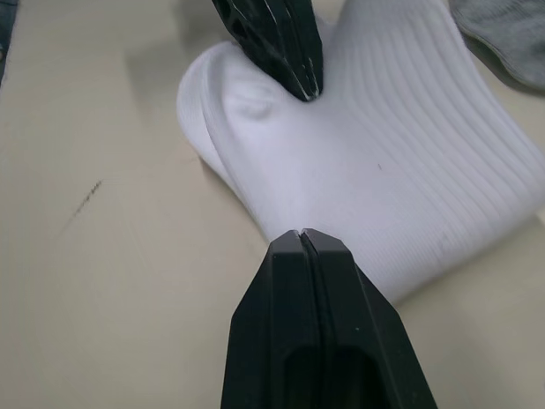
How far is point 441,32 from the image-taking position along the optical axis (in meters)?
0.111

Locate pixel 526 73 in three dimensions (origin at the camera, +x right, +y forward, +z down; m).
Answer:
(0.100, 0.133, -0.051)

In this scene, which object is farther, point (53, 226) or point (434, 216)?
point (53, 226)

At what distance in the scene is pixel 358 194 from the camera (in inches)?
4.17

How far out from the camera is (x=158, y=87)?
0.149m

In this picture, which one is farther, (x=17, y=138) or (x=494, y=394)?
(x=17, y=138)

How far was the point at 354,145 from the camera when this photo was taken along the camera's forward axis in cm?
11.6

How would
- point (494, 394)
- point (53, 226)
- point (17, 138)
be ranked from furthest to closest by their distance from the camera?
point (17, 138), point (53, 226), point (494, 394)

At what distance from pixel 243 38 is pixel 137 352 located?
0.114 m

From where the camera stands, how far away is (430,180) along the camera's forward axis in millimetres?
103

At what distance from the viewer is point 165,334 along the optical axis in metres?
0.098

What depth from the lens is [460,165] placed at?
102 millimetres

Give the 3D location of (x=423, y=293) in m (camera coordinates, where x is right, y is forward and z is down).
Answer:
(0.043, 0.098, 0.025)

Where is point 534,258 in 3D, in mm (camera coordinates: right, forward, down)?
(77, 100, 16)

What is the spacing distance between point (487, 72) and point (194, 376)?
15.6cm

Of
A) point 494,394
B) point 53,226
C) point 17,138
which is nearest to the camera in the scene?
point 494,394

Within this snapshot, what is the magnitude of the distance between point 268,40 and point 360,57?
35mm

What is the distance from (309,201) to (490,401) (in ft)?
0.229

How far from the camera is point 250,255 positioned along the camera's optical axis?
107 millimetres

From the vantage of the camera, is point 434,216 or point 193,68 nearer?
point 434,216

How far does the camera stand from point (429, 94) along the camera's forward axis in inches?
4.44

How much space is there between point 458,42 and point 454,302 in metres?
0.082

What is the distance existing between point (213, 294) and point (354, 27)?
0.359 feet
